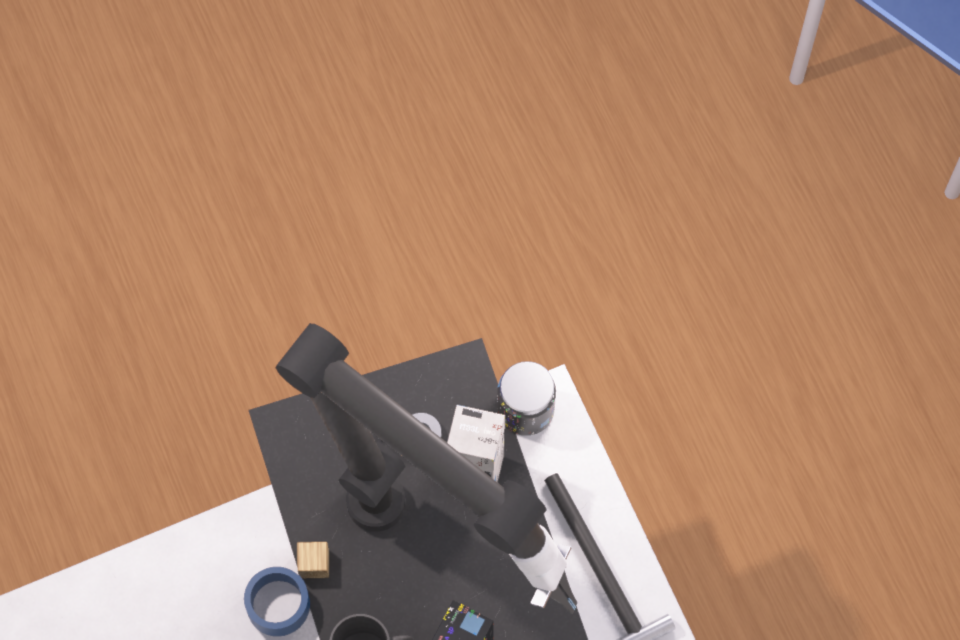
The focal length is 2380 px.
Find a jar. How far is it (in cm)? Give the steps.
Location: (526, 398)
Edge pixels: (497, 398), (555, 398)
Span in the image = 555 - 497 = 58 px
Physical span ≈ 8.8 cm
Distance from the camera = focal length · physical span / span in the image = 2380 · 8.8 / 58 = 361.1 cm
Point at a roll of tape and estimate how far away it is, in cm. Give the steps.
Location: (272, 577)
Edge pixels: (246, 611), (307, 591)
Span in the image = √((307 - 246)² + (611 - 591)²) = 64 px
Physical span ≈ 9.5 cm
Distance from the camera = focal length · physical span / span in the image = 2380 · 9.5 / 64 = 353.3 cm
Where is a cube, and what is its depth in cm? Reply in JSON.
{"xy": [313, 560], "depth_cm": 357.2}
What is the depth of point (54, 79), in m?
4.685
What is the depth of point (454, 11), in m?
4.740
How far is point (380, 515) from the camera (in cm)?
360.7
